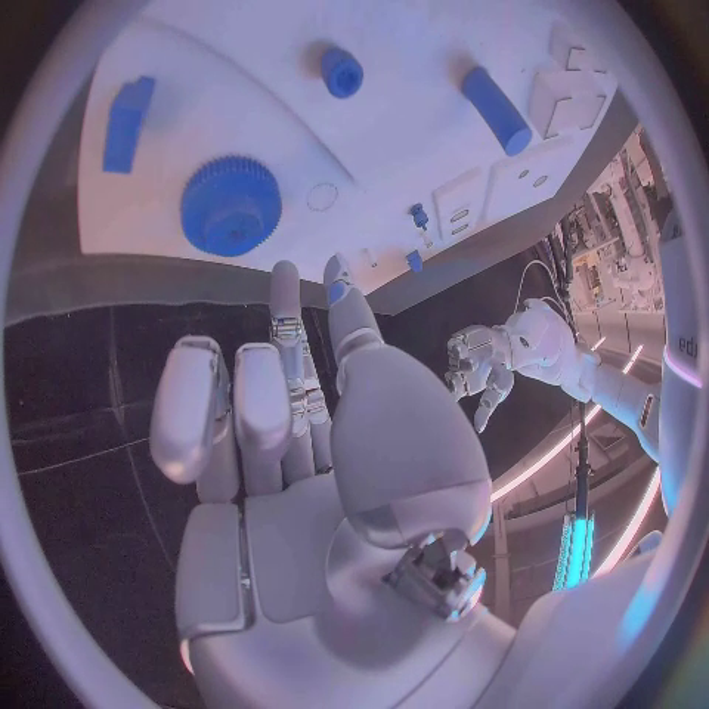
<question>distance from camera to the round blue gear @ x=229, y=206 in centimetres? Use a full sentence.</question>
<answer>Relative to the camera, the round blue gear @ x=229, y=206 sits at a depth of 8.2 cm.</answer>
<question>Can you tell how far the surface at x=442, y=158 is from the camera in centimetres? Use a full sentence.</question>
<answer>The surface at x=442, y=158 has a depth from the camera of 11.5 cm.</answer>
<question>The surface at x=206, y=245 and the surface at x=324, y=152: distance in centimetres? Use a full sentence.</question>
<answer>The segment joining the surface at x=206, y=245 and the surface at x=324, y=152 has a length of 8.1 cm.</answer>
